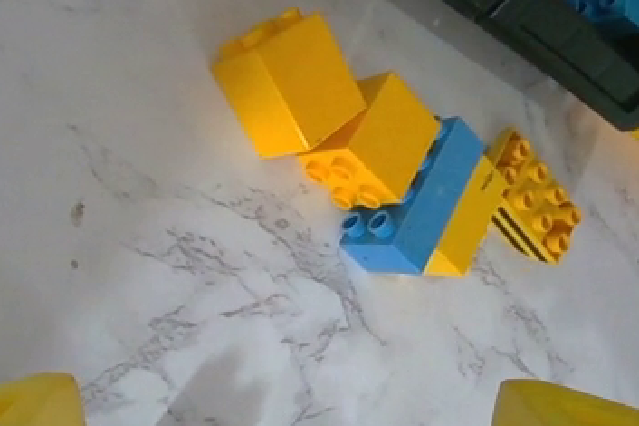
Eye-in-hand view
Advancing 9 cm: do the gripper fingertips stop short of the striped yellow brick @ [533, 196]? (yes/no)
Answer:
Yes.
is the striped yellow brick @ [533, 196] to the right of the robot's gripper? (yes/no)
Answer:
Yes.
